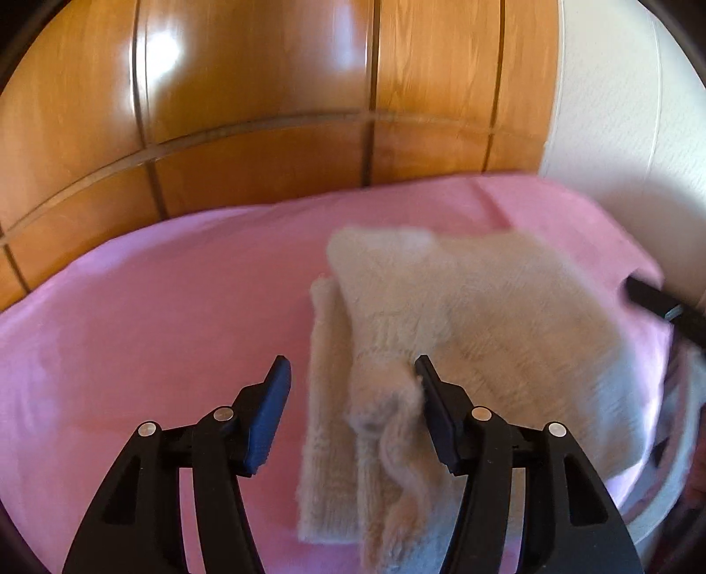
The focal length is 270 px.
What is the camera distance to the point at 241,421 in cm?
7.2

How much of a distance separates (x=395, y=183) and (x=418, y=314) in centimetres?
41.0

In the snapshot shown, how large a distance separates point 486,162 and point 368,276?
53.7cm

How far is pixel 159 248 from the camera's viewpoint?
0.32m

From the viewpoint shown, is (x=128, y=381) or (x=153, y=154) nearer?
(x=128, y=381)

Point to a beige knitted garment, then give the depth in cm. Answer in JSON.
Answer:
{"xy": [463, 318], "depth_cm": 14.7}

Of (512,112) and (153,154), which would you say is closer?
(153,154)

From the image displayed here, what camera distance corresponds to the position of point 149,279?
27.6cm

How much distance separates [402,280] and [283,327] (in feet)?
0.42

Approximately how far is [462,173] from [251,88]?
0.45 m

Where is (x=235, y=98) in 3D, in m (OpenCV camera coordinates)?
(-0.164, -0.271, 0.281)

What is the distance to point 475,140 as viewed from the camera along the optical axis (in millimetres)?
461

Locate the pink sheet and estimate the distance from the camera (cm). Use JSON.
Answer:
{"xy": [154, 309], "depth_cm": 24.2}

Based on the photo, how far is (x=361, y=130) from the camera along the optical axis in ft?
1.26

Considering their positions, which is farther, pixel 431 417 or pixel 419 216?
pixel 419 216

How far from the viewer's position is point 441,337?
0.454 feet

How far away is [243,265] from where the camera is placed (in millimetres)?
298

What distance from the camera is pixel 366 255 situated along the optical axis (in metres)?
0.18

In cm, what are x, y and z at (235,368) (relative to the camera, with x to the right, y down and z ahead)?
(-9.9, 6.5, 21.0)
